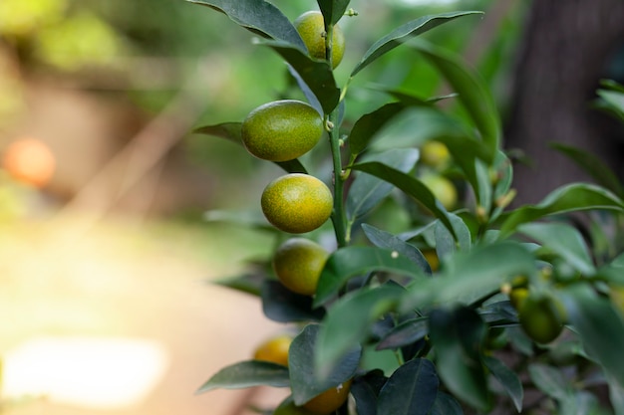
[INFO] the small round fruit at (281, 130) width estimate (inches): 1.0
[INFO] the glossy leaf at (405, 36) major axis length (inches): 2.3
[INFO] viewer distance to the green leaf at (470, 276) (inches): 11.0
